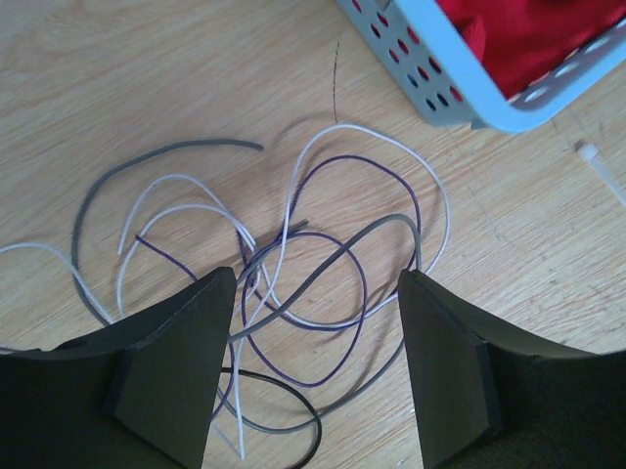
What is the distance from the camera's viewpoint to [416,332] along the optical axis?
4.71 inches

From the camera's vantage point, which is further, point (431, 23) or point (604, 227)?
point (604, 227)

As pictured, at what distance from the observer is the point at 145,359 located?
0.074 m

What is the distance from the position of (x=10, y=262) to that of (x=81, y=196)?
52 millimetres

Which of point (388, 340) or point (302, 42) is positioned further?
point (388, 340)

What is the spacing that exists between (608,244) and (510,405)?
0.225 m

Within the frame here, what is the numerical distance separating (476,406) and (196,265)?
0.167 metres

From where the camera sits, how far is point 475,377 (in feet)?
0.245

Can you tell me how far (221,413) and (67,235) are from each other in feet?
0.431

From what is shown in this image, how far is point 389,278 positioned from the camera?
0.221 meters

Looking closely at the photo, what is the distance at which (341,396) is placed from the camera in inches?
9.00

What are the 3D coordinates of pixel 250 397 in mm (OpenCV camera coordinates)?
(-37, 95, 224)

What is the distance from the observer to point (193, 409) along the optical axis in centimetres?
10.2

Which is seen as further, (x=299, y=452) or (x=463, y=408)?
(x=299, y=452)

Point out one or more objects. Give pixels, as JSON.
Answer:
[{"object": "wires", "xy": [323, 235]}]

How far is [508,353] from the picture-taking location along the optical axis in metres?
0.066

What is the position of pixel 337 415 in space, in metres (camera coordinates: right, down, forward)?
(0.015, 0.109, 0.230)

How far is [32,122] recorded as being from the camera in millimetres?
193
